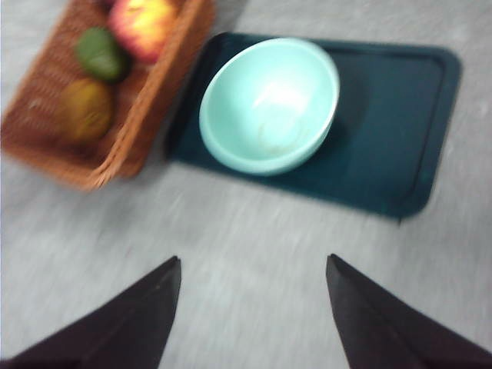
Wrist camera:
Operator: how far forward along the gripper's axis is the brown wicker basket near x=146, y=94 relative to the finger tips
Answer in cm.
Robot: 24.3 centimeters
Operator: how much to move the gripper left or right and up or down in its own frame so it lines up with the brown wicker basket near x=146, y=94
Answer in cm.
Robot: left by 10.3 centimeters, then up by 3.1 centimeters
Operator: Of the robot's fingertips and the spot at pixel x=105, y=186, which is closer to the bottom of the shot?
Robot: the robot's fingertips
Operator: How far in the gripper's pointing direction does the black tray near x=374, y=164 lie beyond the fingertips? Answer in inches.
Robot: 7.2 inches
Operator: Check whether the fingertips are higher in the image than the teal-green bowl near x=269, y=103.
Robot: no
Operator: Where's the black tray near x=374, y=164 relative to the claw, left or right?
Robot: right
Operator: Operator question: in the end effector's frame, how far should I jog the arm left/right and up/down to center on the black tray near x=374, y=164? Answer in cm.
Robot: right by 10.6 centimeters, then down by 2.2 centimeters
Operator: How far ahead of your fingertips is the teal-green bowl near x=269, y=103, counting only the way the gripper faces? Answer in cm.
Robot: 25.3 centimeters
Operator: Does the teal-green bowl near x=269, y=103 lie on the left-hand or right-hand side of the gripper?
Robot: right
